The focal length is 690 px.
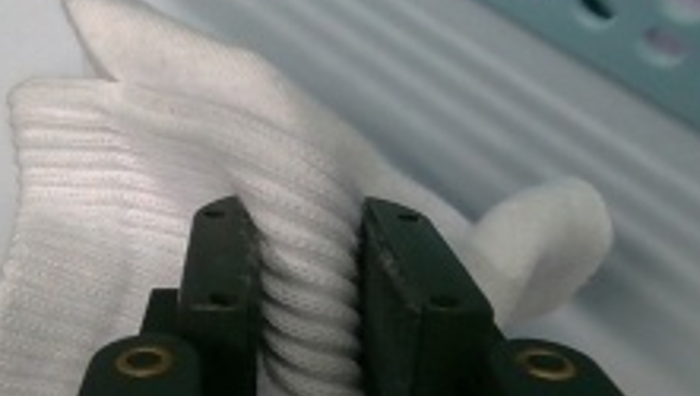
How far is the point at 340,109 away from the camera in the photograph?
0.176 meters

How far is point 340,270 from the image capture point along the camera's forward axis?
96 millimetres

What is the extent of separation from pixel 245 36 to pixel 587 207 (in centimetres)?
10.1

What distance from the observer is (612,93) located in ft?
0.557

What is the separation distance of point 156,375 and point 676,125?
13.9 cm

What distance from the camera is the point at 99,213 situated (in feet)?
0.422

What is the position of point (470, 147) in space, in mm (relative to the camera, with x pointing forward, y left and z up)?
(169, -28, 12)

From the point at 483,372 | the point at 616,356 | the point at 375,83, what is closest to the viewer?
the point at 483,372

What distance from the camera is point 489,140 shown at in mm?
169

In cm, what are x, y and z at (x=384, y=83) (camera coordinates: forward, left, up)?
(17.7, -0.8, 2.9)

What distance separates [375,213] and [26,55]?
0.472 feet

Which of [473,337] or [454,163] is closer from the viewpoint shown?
[473,337]

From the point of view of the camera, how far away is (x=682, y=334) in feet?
0.490

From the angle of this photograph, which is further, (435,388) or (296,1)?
(296,1)

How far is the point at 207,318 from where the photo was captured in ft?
0.244

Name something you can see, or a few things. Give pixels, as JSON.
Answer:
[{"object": "crumpled white ribbed sock", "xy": [102, 185]}]

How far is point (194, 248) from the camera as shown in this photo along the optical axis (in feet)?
0.289
